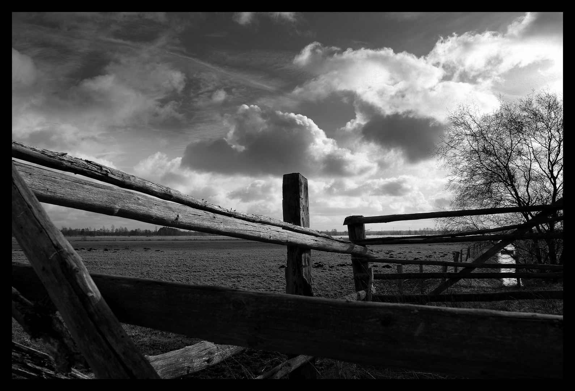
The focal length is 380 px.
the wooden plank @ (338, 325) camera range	1.3 m
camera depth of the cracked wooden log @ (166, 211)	1.8 m
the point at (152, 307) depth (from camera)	1.5 m
